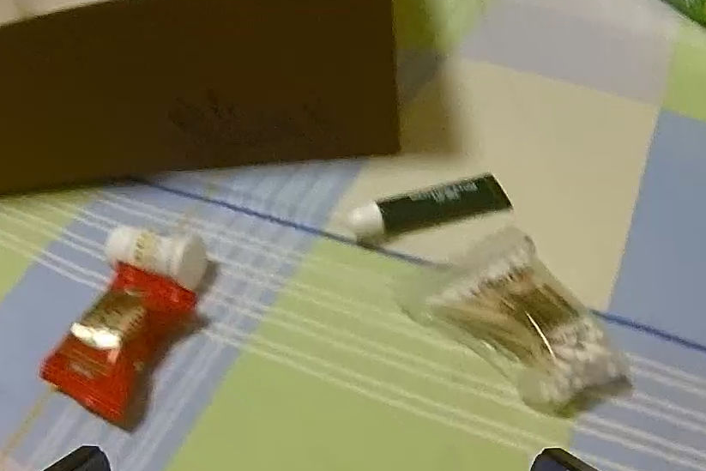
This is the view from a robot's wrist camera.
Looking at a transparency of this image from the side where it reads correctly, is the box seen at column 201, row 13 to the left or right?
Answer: left
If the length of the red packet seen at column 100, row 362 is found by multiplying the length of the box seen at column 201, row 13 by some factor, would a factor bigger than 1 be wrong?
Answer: yes
